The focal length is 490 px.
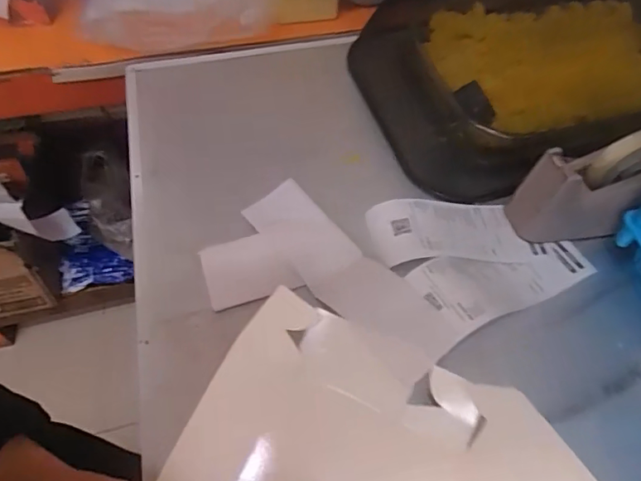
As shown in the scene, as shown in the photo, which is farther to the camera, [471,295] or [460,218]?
[460,218]

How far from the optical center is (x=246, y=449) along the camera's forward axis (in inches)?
17.15

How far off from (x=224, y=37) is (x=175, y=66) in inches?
3.21

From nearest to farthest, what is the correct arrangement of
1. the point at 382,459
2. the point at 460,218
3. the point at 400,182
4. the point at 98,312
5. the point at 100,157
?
the point at 382,459 → the point at 460,218 → the point at 400,182 → the point at 100,157 → the point at 98,312

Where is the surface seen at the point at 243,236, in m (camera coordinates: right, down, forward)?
(-0.084, -0.005, 0.536)

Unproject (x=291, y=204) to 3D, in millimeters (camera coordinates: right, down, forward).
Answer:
(-33, -41, 548)

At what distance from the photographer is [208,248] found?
530 mm

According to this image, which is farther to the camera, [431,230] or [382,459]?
[431,230]

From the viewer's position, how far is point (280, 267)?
1.691ft

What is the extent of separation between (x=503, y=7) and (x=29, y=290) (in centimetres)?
110.6

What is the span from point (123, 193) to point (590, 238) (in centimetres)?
87.9

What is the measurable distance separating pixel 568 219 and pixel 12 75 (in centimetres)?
75.1

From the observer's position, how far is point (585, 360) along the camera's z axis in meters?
0.476

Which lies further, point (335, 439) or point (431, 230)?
point (431, 230)

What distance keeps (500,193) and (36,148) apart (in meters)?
1.102

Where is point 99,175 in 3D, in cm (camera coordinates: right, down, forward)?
(-45.6, -13.6, 101.1)

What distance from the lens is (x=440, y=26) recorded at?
66.8 cm

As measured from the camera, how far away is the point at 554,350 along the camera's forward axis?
1.578ft

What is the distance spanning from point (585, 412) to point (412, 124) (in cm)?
36.5

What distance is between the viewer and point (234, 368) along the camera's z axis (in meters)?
0.435

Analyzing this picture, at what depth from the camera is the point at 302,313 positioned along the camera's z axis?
0.447 meters

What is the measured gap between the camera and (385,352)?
0.458 metres

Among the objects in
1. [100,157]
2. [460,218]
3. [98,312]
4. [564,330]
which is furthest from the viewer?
[98,312]
